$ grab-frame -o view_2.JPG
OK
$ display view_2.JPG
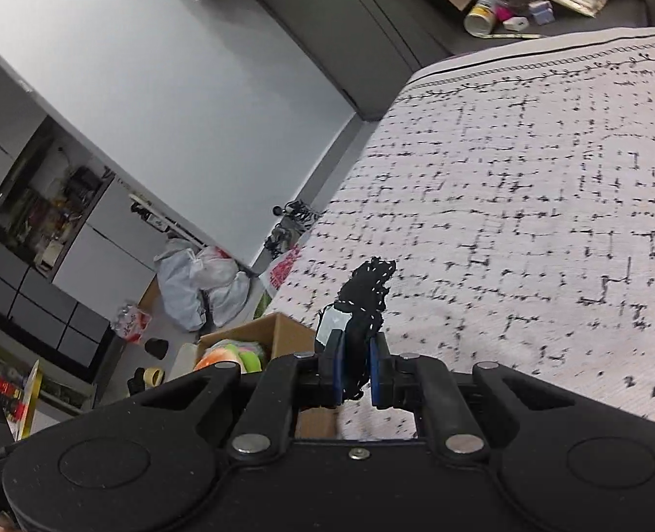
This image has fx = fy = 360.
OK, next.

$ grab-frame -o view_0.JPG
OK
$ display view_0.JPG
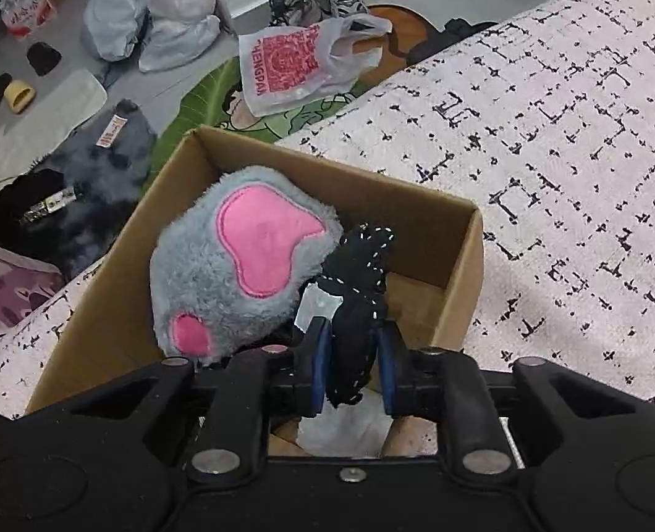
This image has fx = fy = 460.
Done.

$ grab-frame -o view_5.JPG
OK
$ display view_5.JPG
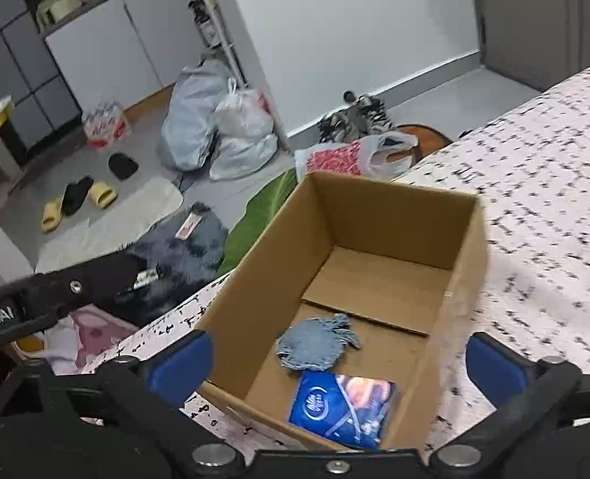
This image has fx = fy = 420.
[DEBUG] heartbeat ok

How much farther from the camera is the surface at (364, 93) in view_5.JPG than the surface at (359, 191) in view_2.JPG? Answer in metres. 0.92 m
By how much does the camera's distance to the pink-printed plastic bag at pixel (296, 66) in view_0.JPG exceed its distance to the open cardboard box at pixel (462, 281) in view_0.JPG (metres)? approx. 0.81 m
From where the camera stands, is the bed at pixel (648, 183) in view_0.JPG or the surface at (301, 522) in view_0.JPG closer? the surface at (301, 522) in view_0.JPG
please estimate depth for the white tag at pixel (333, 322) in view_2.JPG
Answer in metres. approx. 0.15 m
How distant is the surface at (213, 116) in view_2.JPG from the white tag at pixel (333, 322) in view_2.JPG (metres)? approx. 1.40 m
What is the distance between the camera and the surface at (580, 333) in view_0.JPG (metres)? approx. 0.23 m
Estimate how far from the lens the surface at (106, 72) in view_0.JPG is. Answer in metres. approx. 1.24 m
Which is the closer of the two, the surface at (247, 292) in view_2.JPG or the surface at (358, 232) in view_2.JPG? the surface at (358, 232) in view_2.JPG
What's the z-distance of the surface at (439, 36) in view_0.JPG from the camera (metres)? approx. 0.95 m
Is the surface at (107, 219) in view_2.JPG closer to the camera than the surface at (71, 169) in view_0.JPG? no
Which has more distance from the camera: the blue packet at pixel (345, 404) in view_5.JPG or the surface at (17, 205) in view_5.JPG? the surface at (17, 205) in view_5.JPG
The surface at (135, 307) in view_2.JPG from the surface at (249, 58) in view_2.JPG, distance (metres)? approx. 1.73 m
